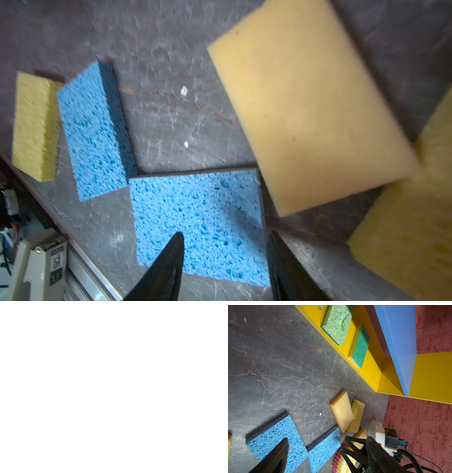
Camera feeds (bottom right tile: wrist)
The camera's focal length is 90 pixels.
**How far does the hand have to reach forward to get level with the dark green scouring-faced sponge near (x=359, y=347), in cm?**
27.1 cm.

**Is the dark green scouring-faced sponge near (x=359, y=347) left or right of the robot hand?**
Right.

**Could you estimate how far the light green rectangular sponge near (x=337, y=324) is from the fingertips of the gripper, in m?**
0.242 m.

